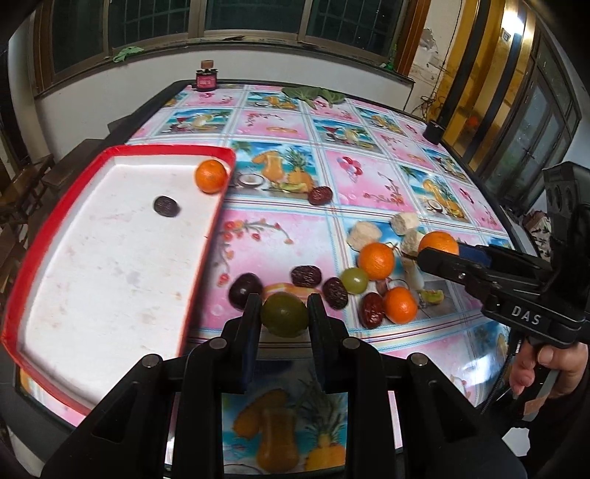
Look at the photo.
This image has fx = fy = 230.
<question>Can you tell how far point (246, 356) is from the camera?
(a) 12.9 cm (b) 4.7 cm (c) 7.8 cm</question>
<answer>(c)</answer>
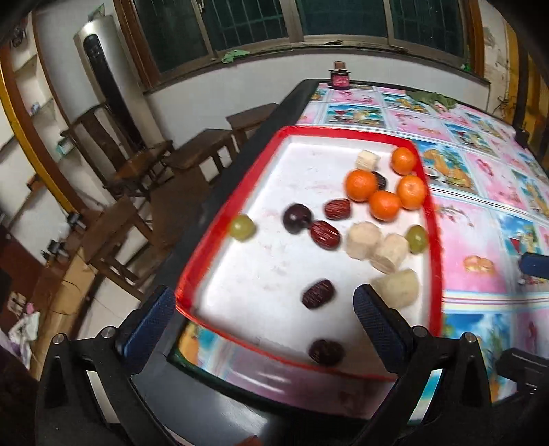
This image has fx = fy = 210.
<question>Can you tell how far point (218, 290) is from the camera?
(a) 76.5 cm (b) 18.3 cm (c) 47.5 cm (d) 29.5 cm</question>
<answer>(b)</answer>
